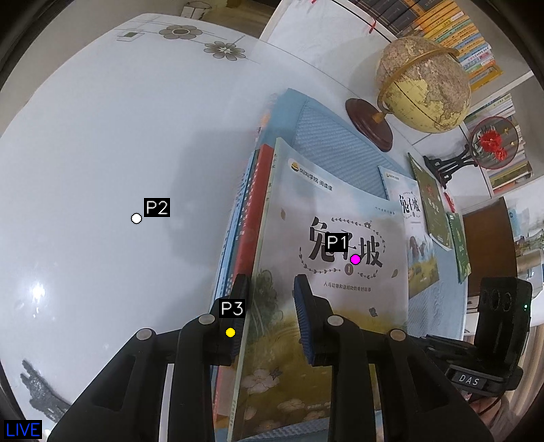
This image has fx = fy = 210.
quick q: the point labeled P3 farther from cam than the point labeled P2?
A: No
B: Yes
A

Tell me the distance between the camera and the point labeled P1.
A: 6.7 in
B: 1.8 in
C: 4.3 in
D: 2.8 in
A

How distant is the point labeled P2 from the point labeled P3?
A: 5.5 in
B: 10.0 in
A

